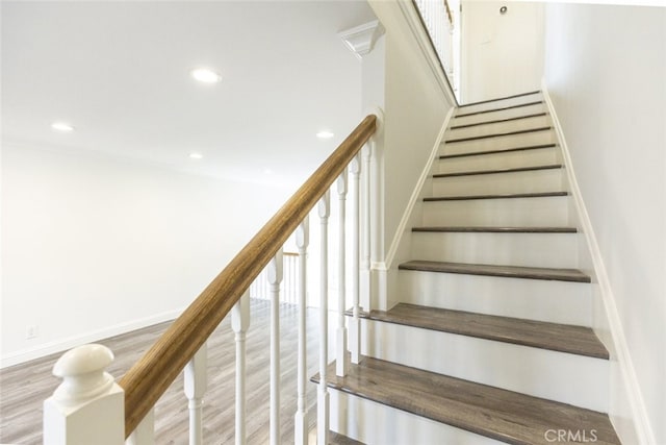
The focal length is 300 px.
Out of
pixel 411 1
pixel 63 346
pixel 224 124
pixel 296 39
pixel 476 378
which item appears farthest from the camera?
pixel 63 346

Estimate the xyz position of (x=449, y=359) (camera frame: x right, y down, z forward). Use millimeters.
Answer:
(440, 517, 1140)

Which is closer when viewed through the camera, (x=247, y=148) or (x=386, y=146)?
(x=386, y=146)

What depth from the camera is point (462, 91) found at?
4.13 meters

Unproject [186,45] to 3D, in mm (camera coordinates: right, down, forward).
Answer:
(-671, -812, 1379)

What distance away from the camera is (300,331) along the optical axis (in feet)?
3.14

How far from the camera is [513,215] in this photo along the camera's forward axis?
5.48 ft

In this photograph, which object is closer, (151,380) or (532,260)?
(151,380)

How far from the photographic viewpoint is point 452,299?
53.8 inches

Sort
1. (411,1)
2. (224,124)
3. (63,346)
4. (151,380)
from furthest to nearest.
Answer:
(63,346), (224,124), (411,1), (151,380)

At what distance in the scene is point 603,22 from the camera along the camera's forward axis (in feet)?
3.63

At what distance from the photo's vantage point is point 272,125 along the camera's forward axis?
8.41ft

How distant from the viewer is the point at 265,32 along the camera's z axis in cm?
130

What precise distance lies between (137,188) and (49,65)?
2815mm

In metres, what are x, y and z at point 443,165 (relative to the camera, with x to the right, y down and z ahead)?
(0.86, -0.44, 2.33)

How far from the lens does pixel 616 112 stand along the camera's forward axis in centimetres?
95

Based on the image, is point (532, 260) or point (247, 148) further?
point (247, 148)

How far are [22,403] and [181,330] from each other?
3.16 meters

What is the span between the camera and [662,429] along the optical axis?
634mm

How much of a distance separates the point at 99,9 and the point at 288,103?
1097 mm

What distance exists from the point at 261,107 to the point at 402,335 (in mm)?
1755

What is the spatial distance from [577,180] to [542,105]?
4.95ft

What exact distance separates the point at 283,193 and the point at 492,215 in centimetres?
528
